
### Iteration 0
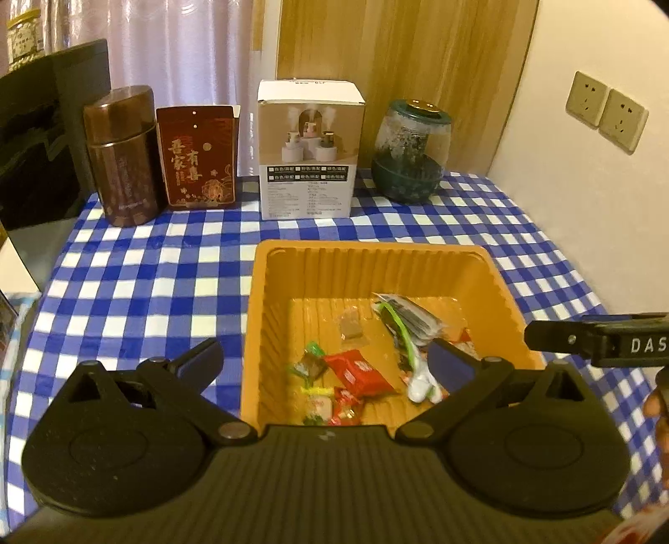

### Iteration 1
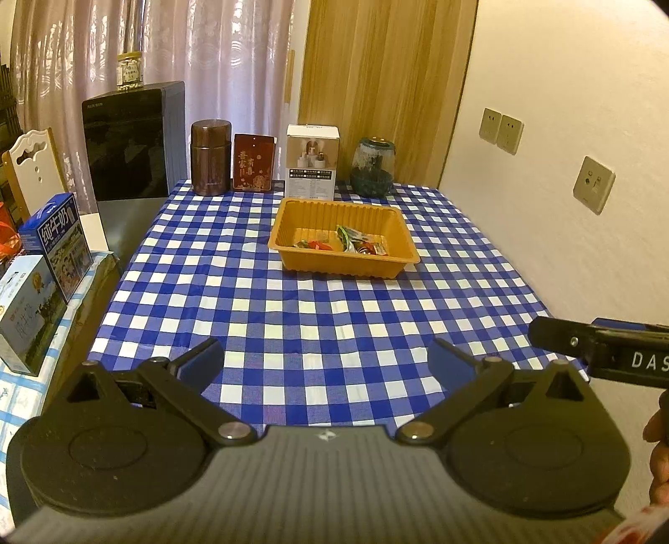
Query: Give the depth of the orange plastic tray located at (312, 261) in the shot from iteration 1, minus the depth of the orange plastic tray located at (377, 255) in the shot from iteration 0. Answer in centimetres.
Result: 22.8 centimetres
